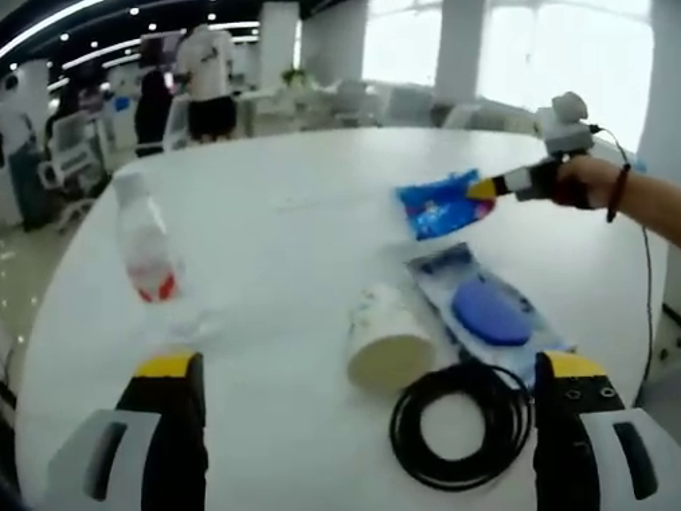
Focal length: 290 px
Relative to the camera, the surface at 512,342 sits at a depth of 9.8 inches.
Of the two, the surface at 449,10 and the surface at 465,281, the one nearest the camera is the surface at 465,281.
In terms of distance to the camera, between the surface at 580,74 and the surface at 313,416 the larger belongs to the surface at 580,74.
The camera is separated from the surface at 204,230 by 16.8 inches.
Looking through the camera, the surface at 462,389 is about 8.5 inches away.
